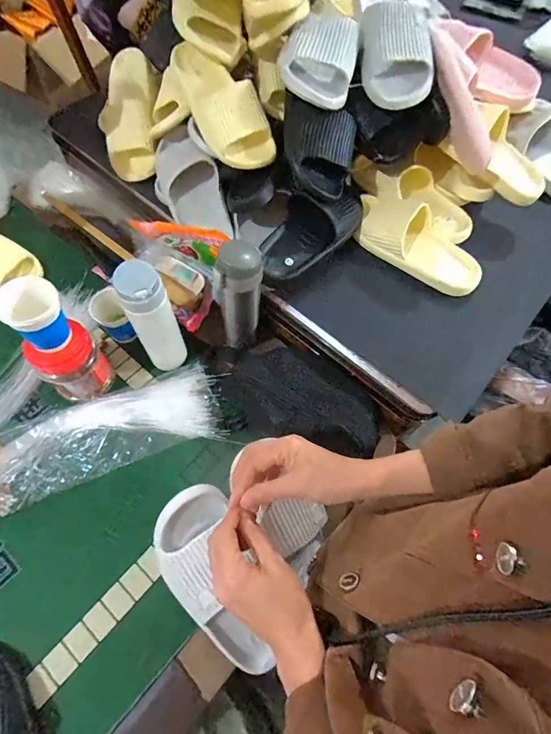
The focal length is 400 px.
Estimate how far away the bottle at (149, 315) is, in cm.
61.2
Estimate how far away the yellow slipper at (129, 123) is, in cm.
75.0
